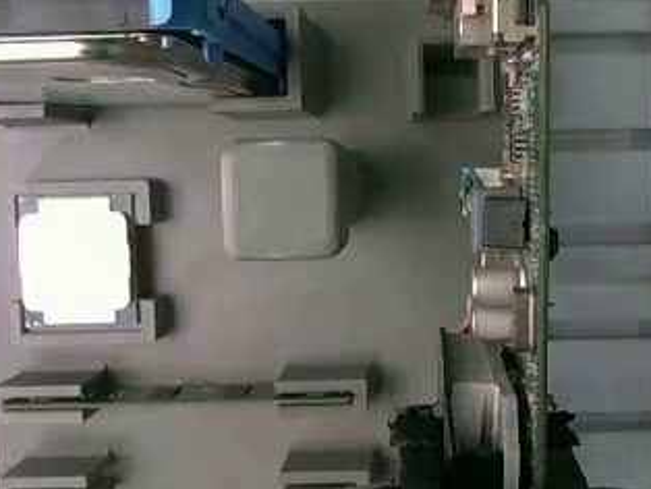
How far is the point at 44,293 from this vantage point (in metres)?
0.341

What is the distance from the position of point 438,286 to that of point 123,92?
0.144m

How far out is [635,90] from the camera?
12.60 inches

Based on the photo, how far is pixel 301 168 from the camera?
196 millimetres

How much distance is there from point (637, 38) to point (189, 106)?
0.186m

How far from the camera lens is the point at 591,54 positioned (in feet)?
1.054

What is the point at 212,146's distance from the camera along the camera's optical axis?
0.341 meters

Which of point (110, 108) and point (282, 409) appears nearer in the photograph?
point (282, 409)

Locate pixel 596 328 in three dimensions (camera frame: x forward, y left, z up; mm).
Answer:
(333, -114, -35)

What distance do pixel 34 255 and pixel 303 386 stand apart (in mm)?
119

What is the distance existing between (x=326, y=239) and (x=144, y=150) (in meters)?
0.170

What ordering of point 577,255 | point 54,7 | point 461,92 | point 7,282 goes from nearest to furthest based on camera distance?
point 54,7
point 461,92
point 577,255
point 7,282

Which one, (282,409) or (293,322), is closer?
(282,409)

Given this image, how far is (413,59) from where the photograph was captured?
0.951 ft

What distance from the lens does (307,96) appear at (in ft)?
1.006

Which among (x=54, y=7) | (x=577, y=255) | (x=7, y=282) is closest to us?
(x=54, y=7)

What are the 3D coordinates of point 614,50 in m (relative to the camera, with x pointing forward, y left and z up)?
(0.320, -0.119, 0.080)

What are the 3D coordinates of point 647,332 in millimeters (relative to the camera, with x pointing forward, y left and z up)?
(329, -135, -37)

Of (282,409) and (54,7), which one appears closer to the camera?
(54,7)

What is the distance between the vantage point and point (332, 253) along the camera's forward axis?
7.84 inches

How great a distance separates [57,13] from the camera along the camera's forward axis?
191 mm

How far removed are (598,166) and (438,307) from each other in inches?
3.48

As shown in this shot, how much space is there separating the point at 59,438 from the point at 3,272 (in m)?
0.073
